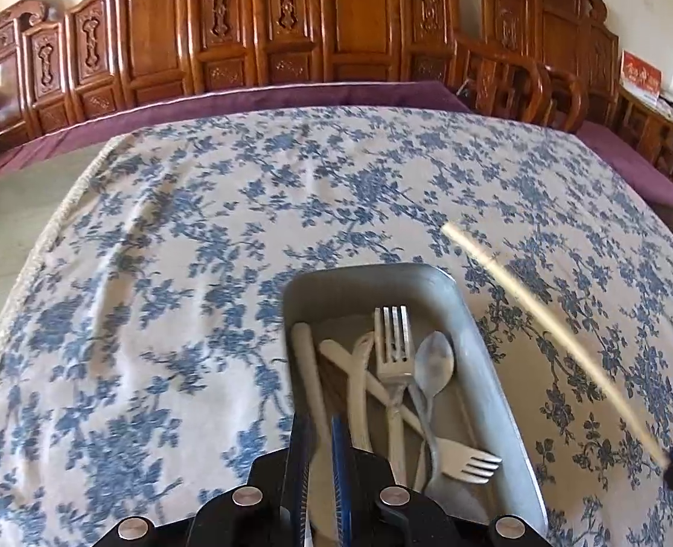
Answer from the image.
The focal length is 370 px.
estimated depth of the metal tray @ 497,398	0.194 m
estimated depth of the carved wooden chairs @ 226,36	1.043 m
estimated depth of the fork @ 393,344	0.257 m
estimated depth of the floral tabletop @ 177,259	0.341 m
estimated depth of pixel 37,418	0.211 m
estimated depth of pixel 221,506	0.068 m
